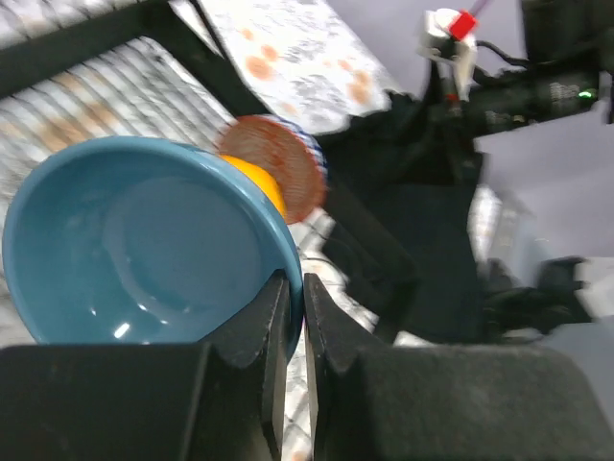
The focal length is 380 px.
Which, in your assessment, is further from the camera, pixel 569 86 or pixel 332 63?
pixel 332 63

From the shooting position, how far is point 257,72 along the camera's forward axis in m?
0.503

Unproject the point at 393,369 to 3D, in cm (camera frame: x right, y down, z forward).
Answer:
(0.8, 1.2, 3.3)

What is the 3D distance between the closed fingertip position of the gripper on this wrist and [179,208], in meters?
0.057

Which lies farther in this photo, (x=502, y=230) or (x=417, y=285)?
(x=502, y=230)

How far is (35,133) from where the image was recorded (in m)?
0.329

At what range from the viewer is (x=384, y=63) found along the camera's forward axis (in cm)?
69.6

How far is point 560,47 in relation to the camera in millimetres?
324

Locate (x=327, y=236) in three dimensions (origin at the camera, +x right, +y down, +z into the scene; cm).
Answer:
(3.5, 0.3, 46.4)

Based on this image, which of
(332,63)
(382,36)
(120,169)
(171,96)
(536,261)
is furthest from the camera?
(536,261)

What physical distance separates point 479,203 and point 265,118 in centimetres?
51.5

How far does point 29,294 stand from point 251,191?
0.099 meters

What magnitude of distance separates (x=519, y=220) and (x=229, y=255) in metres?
0.761

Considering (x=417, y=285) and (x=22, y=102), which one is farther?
(x=417, y=285)

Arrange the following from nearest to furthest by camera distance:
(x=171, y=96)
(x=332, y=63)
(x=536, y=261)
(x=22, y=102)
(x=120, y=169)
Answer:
(x=120, y=169)
(x=22, y=102)
(x=171, y=96)
(x=332, y=63)
(x=536, y=261)

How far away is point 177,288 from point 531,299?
0.525 meters

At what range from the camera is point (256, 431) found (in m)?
0.066

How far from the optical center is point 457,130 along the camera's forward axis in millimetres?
368

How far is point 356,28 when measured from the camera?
677 mm

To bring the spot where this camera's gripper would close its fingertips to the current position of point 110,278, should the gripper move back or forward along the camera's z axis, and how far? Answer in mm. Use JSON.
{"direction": "forward", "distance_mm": 21}

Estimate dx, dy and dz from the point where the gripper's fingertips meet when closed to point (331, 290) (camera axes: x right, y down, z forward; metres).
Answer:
(0.039, 0.048, 0.295)

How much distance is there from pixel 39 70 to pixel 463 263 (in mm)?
564

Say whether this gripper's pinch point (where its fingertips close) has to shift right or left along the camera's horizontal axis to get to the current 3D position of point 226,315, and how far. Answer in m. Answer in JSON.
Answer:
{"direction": "left", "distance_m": 0.033}

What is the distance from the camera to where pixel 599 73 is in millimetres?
329

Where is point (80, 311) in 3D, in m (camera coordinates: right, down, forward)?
(-0.095, 0.033, 0.161)

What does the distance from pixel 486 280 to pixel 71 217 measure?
0.618m

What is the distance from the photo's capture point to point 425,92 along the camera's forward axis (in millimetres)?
432
